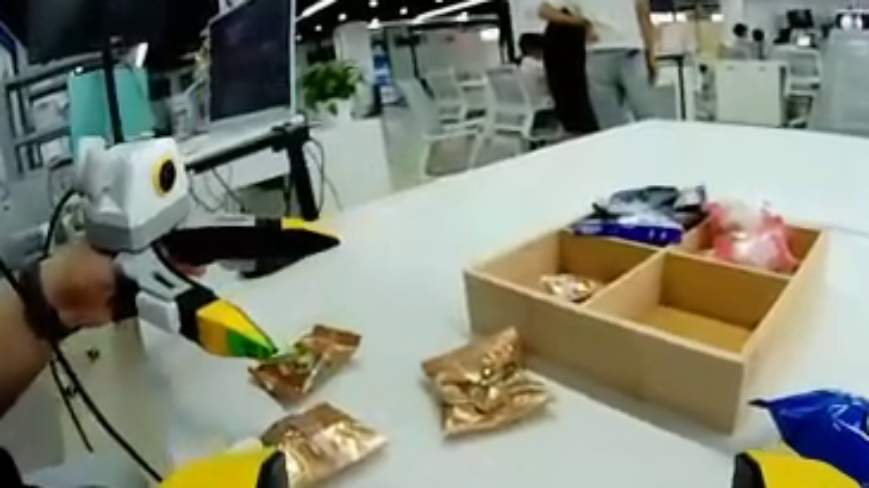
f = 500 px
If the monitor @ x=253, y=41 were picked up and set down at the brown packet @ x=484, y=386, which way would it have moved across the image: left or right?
right
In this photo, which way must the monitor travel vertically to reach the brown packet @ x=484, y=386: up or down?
down
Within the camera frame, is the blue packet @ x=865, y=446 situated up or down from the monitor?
down
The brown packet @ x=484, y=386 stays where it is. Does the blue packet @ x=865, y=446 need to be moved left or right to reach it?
left
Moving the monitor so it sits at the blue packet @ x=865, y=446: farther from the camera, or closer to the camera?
closer
